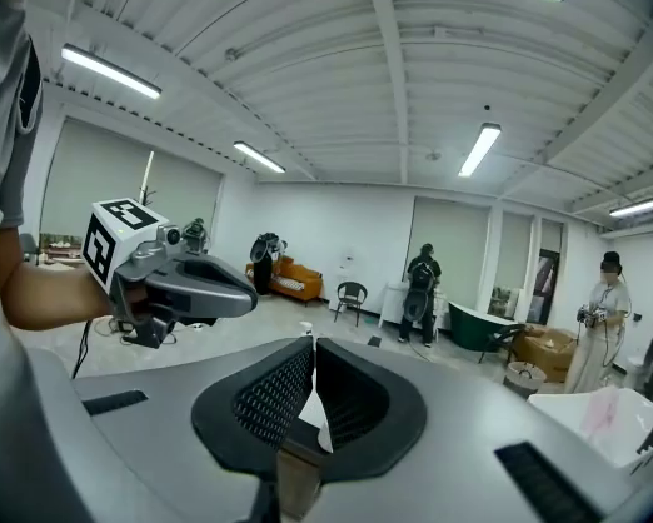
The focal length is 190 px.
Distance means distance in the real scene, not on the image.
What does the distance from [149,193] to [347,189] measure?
3732 mm

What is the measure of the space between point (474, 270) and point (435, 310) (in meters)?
1.184

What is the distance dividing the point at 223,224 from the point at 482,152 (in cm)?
468.9

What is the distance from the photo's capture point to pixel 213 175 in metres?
3.415

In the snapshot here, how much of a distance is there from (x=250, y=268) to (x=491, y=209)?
4.949 m

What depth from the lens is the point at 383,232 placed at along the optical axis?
354.3cm

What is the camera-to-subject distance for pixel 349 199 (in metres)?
3.706

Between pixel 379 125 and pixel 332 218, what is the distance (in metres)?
2.126

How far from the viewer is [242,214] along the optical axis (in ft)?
13.978

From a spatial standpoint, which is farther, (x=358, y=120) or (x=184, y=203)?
(x=184, y=203)

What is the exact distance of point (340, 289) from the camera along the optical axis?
11.634ft

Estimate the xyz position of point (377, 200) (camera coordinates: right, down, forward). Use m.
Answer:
(1.011, -1.184, 3.548)

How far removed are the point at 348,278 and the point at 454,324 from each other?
2.063 meters

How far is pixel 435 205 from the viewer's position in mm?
3279

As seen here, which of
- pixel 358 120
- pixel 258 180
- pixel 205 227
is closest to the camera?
pixel 358 120

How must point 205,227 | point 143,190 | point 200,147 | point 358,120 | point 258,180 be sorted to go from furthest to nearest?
point 258,180 > point 205,227 > point 200,147 > point 143,190 > point 358,120

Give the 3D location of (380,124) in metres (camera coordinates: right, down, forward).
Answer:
(0.673, -1.616, 1.879)

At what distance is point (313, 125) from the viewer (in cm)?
211.1

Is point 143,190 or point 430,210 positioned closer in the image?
point 143,190

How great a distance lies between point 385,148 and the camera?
7.883 feet

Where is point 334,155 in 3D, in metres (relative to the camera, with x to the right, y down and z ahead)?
(0.154, -1.798, 2.923)

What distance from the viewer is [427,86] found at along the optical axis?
3.809 ft

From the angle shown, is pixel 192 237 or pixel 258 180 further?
pixel 258 180
